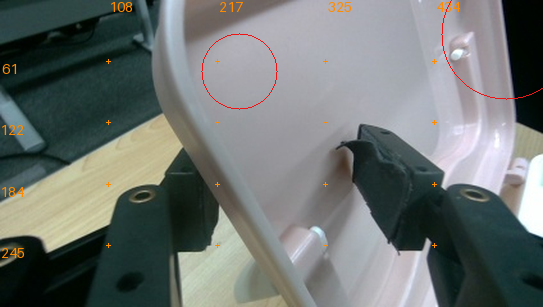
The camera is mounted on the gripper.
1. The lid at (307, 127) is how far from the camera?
0.11 m.
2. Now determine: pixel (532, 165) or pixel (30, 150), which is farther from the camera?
Pixel (30, 150).
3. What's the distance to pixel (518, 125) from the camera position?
0.43 m.
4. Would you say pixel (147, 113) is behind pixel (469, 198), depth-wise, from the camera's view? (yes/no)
Yes.
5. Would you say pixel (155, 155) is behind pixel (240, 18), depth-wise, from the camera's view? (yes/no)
Yes.
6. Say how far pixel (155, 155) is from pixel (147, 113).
1.09 m.
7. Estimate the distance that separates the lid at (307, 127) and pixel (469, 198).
0.06 m.
